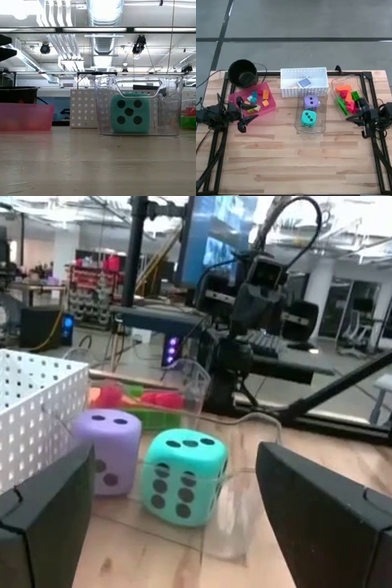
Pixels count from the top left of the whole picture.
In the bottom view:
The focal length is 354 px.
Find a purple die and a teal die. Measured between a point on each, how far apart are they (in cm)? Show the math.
Purple die: pixel (108, 449), depth ≈ 39.6 cm
Teal die: pixel (183, 476), depth ≈ 36.1 cm
Offset across the image ≈ 8.4 cm
Depth offset = 39.6 − 36.1 = 3.5 cm
Total distance = √(offset across the image² + depth offset²) = √(8.4² + 3.5²) = 9.1 cm
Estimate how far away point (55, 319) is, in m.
4.785
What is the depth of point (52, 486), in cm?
7.6
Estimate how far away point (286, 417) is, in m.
0.722
